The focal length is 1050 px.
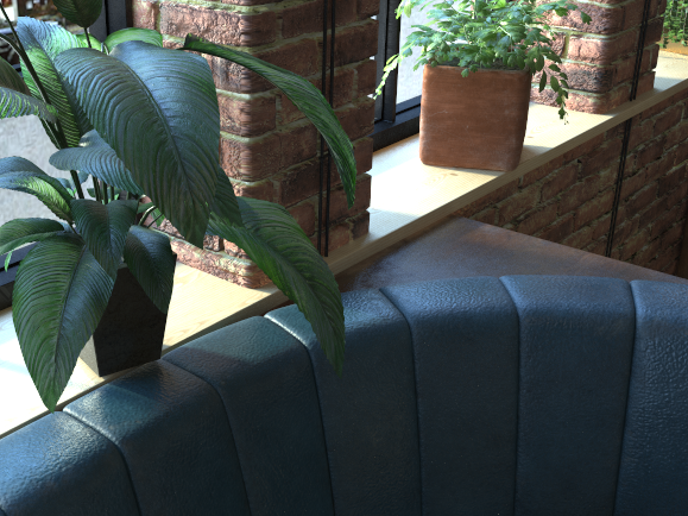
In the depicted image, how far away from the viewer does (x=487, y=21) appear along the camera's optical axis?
2.18m

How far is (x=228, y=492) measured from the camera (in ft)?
4.53

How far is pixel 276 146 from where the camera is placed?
1588 mm

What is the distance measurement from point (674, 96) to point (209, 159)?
2136mm

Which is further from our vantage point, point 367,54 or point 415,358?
point 367,54

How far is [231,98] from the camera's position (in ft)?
5.04

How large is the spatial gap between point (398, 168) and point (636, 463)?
2.60ft

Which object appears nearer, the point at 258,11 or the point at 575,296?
the point at 258,11

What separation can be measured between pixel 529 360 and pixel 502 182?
2.04ft

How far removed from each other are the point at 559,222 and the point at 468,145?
47 cm

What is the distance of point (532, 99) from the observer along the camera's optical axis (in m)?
2.62

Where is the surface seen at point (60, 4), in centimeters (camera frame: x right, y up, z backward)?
(-32, 29, -115)

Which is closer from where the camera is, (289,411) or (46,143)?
(289,411)

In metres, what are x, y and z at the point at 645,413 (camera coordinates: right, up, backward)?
(0.44, -0.23, -1.63)

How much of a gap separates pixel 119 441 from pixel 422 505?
1.83 ft

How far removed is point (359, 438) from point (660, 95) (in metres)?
1.55

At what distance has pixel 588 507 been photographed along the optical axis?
1666 mm

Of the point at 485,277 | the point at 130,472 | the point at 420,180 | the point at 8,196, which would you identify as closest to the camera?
the point at 130,472

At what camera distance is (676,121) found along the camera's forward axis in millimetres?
2967

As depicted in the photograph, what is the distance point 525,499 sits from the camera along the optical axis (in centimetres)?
166

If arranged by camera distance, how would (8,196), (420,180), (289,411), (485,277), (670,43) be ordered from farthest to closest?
(670,43)
(420,180)
(485,277)
(8,196)
(289,411)

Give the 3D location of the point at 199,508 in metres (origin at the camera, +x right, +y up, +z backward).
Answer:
(-0.19, -0.32, -1.34)

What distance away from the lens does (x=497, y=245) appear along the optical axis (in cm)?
191
